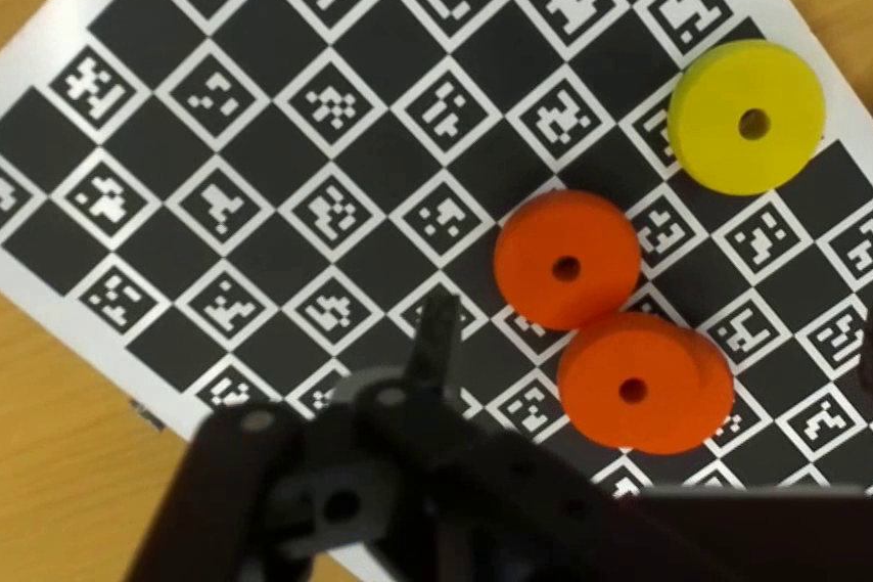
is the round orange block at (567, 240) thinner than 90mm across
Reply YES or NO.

YES

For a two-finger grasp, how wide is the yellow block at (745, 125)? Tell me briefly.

The yellow block at (745, 125) measures 36mm across.

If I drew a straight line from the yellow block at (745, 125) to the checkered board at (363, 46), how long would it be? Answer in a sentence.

Measured point to point, the yellow block at (745, 125) and the checkered board at (363, 46) are 94mm apart.

